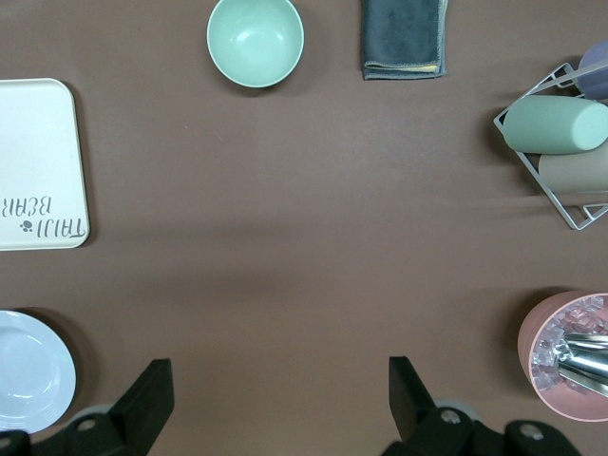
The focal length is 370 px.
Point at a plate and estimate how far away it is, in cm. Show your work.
Location: (36, 363)
Edges: (37, 430), (38, 320)
Size in the image = √((38 - 37)² + (430 - 320)²) = 110 px
Physical size ≈ 19.1 cm
Distance from the camera = focal length × physical size / size in the image = 370 × 19.1 / 110 = 64.2 cm
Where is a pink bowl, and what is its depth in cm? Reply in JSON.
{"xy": [583, 408], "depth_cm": 56.6}
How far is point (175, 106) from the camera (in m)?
0.575
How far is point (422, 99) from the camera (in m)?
0.566
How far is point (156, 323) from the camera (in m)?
0.623
